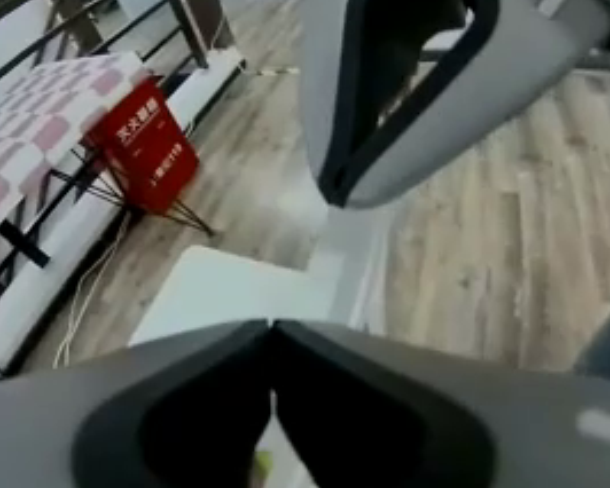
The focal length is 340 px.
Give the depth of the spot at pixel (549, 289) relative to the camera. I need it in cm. 91.6
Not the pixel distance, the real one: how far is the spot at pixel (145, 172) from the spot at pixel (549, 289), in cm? 140.1
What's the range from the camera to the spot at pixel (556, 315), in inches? 34.5
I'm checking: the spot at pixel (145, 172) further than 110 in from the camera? Nope
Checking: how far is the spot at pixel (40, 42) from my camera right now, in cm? 93.4
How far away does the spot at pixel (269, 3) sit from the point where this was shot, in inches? 104.2
